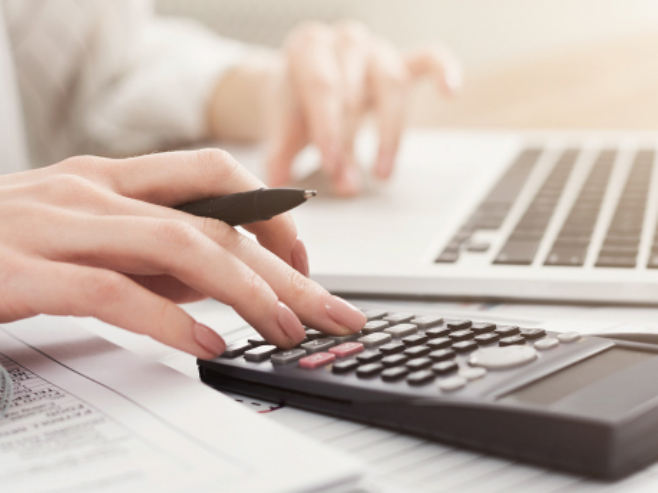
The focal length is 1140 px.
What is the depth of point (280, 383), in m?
0.299
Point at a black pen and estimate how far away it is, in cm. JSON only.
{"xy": [248, 205], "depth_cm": 33.2}
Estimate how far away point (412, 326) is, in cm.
32.2
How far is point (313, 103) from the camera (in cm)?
56.8
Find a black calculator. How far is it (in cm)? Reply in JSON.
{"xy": [503, 387], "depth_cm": 27.5}
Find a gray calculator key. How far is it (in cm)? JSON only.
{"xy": [502, 357], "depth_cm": 29.1}
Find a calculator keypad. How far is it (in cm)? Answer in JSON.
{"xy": [410, 350], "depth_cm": 30.0}
